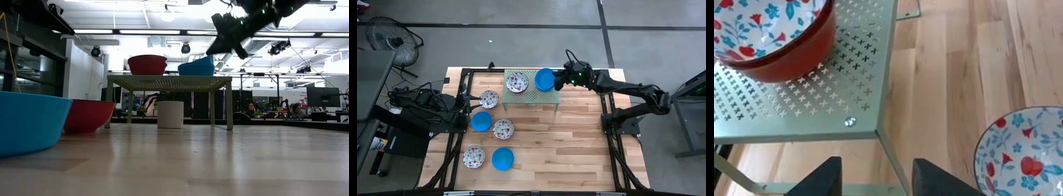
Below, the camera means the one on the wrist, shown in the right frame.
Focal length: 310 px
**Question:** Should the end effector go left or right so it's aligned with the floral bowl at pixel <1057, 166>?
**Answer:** right

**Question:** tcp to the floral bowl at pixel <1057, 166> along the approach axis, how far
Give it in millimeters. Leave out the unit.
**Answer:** 155

